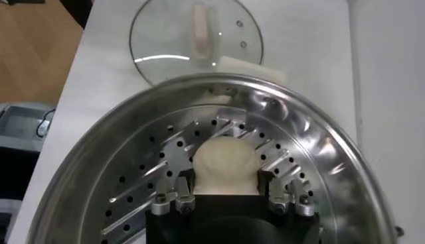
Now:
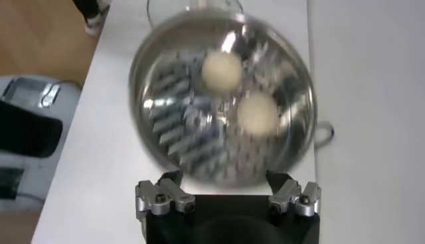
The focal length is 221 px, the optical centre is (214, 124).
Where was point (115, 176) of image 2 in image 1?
out of view
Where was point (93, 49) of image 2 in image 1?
hidden
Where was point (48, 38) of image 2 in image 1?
[51, 55]
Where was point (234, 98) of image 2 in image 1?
hidden
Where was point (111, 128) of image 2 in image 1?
hidden
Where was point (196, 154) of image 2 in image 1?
out of view
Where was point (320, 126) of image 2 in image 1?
hidden
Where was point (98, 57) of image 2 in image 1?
[64, 113]
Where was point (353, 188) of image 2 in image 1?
out of view
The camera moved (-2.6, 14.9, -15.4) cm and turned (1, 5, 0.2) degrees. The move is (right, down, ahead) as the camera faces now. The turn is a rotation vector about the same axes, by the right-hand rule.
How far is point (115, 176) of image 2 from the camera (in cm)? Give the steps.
In image 1: out of view, so can't triangulate
Depth by eye ≈ 45.7 cm
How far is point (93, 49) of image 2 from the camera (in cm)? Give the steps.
In image 1: hidden, so can't triangulate
Depth by eye ≈ 134.6 cm
